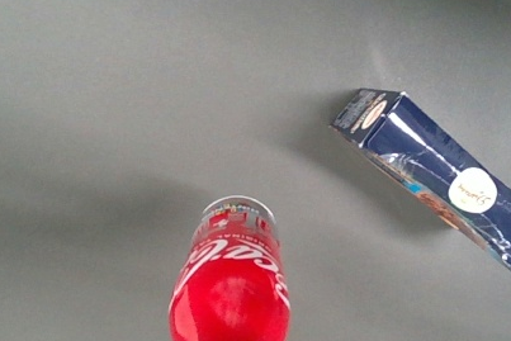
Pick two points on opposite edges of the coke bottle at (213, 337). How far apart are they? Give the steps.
Real size ≈ 4.3 cm
Edges: (171, 337), (284, 337)
Size in the image = 284 − 171 = 113 px
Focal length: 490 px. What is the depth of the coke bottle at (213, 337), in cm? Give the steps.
Distance from the camera = focal length × real size / size in the image = 490 × 4.3 / 113 = 18.6 cm
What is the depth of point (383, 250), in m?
0.467
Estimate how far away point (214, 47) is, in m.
0.415
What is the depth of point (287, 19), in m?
0.408
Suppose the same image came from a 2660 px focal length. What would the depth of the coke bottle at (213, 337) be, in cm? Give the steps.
Distance from the camera = focal length × real size / size in the image = 2660 × 4.3 / 113 = 101.2 cm
